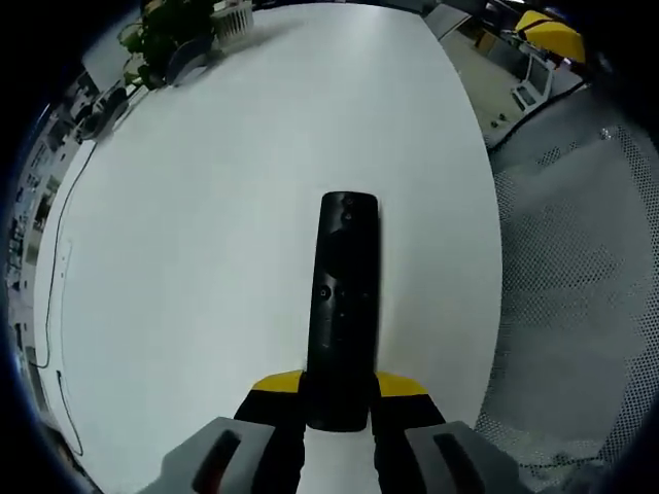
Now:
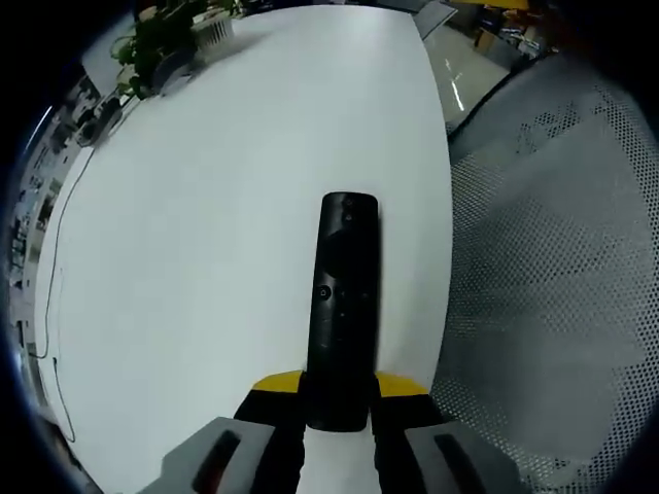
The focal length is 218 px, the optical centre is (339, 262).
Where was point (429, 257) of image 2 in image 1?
[486, 269]
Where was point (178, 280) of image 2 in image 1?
[230, 296]
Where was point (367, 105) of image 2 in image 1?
[415, 114]
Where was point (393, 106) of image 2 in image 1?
[439, 118]
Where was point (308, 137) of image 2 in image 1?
[367, 143]
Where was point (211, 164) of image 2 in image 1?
[257, 162]
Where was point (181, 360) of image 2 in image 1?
[239, 386]
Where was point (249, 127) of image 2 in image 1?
[297, 124]
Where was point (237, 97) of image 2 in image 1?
[272, 91]
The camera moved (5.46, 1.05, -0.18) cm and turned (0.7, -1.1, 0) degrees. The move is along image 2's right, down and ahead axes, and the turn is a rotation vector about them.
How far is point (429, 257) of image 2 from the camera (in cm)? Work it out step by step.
In image 1: (486, 269)
Lens distortion: too large to triangulate
Depth by eye ≈ 14.1 cm
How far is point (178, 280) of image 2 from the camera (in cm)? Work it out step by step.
In image 1: (230, 296)
Lens distortion: too large to triangulate
Depth by eye ≈ 13.6 cm
